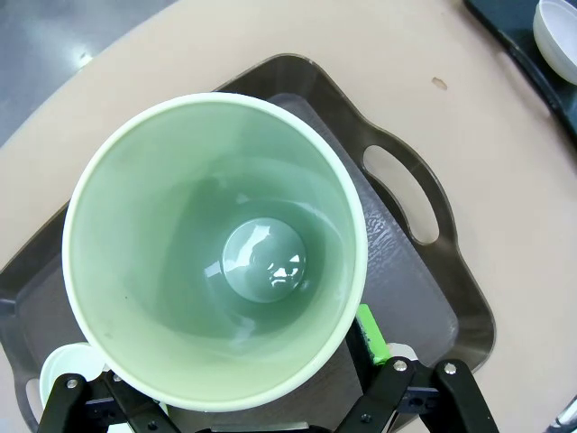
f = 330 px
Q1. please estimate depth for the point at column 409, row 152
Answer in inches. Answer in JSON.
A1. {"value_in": 8.3}

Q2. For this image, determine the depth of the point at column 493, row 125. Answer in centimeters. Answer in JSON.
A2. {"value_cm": 24.9}

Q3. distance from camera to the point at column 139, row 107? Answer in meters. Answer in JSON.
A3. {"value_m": 0.271}

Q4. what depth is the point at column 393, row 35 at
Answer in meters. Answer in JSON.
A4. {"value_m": 0.266}

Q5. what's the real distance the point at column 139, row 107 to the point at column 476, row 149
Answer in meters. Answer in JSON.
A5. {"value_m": 0.306}

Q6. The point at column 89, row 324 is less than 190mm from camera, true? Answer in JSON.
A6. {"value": true}

